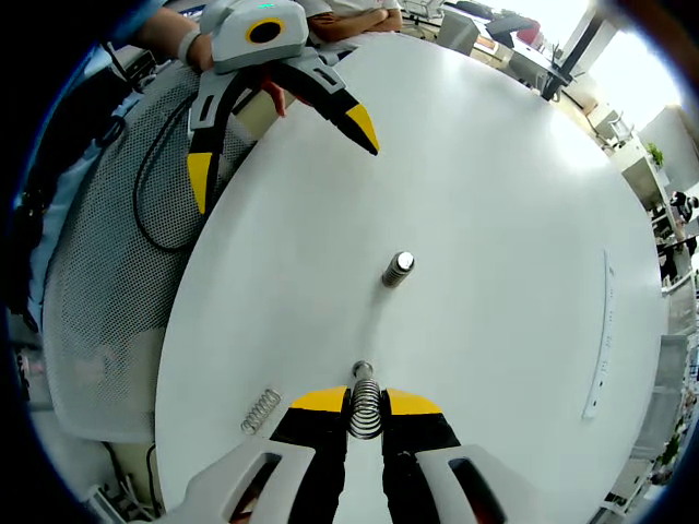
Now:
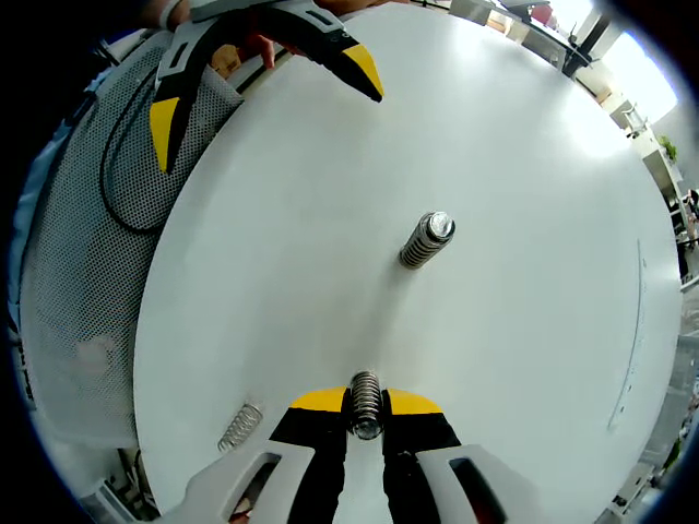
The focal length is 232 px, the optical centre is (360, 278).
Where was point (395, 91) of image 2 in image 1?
[384, 139]
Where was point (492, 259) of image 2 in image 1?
[454, 279]
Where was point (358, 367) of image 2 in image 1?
[356, 359]
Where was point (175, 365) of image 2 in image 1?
[202, 364]
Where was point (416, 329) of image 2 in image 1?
[395, 332]
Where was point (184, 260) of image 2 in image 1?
[213, 278]
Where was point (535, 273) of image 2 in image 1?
[493, 289]
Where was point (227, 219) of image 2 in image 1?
[251, 248]
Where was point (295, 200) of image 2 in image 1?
[305, 236]
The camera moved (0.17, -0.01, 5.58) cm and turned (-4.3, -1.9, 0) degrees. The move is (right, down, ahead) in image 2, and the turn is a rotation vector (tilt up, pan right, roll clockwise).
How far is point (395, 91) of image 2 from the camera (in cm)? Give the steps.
In image 1: (384, 139)
Lens distortion: too large to triangulate
Depth ~ 16.9 cm
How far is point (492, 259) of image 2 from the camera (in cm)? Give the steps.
In image 1: (454, 279)
Lens distortion: too large to triangulate
Depth ~ 14.8 cm
